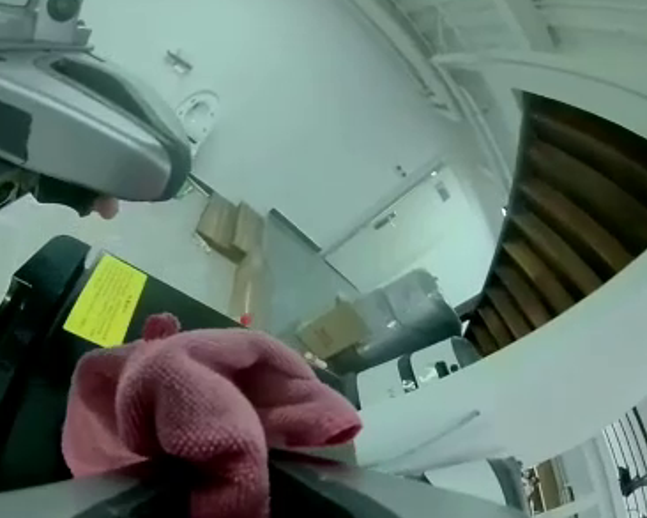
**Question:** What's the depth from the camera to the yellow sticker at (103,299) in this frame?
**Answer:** 15.3 cm.

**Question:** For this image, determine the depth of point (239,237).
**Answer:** It's about 262.6 cm away.

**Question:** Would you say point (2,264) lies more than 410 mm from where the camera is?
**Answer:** Yes

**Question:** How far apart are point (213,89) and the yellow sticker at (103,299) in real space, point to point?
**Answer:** Estimated: 309.8 cm.

